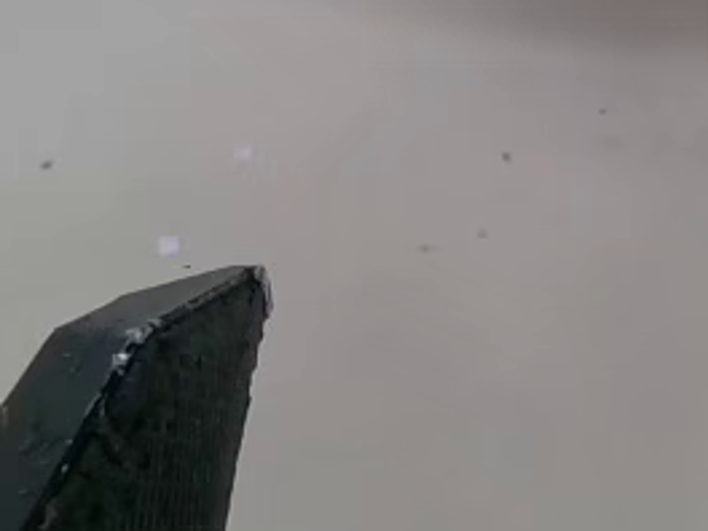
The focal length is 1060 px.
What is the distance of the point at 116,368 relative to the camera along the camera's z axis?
0.245ft

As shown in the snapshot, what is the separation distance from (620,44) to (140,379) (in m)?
0.225

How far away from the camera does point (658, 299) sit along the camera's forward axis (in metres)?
0.212

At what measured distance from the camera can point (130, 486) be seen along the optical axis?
7.5 cm

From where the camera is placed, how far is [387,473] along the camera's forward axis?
0.188 metres

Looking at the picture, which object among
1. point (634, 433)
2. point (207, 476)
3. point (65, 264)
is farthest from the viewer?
point (65, 264)

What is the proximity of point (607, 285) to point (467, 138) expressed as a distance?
2.17 inches

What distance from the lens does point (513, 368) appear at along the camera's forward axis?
20.2cm

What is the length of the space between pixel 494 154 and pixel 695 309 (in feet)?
0.206

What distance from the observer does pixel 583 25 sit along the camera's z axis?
0.280 metres

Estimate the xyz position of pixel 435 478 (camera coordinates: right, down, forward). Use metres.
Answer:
(0.015, 0.038, 0.187)

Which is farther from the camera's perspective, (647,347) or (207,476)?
(647,347)

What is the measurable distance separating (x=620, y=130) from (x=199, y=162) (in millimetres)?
99

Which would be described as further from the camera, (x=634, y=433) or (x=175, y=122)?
(x=175, y=122)

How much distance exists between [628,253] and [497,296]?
3.1 centimetres

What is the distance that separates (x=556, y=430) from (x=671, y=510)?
0.084 feet

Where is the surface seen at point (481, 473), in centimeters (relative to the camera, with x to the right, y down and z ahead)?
(2.3, 3.7, 18.7)

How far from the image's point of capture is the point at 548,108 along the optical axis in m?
0.256

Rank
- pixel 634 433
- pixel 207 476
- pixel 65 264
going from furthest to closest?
pixel 65 264, pixel 634 433, pixel 207 476

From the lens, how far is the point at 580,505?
18.1 centimetres

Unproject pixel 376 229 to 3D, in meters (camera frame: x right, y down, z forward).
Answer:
(0.006, -0.008, 0.230)

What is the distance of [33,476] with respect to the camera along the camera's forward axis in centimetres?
6.7
